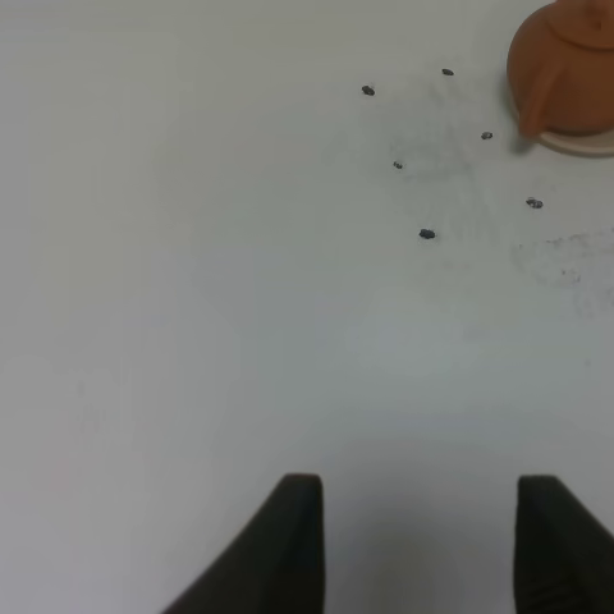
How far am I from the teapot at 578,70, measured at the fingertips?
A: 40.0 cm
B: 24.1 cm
A
